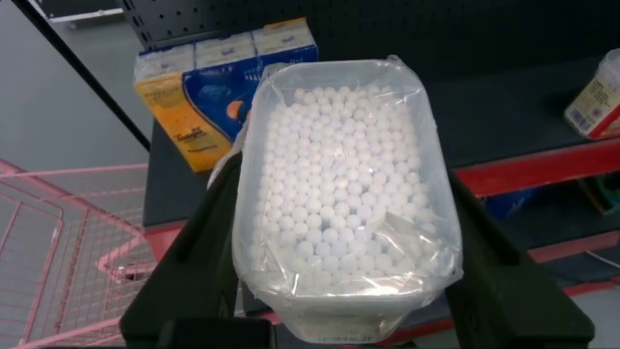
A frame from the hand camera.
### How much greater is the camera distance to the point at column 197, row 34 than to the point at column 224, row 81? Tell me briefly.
Depth difference is 0.196 m.

